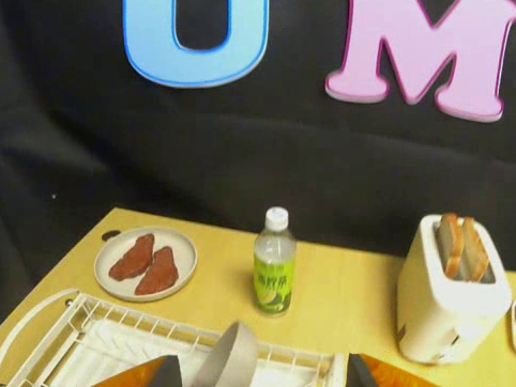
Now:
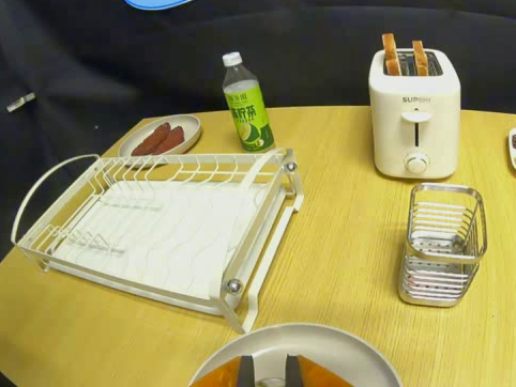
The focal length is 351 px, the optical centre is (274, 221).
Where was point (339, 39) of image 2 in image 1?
[365, 171]
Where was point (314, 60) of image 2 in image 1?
[331, 188]
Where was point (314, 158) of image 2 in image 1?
[332, 329]
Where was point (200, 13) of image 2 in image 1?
[218, 104]
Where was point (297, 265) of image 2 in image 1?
out of view
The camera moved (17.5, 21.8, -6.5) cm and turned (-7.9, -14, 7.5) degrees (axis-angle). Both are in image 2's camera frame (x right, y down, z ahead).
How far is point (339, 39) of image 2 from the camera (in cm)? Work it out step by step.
In image 1: (365, 171)
Lens distortion: too large to triangulate
Depth by eye ≈ 65.0 cm
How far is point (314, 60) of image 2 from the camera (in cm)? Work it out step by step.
In image 1: (331, 188)
Lens distortion: too large to triangulate
Depth by eye ≈ 70.5 cm
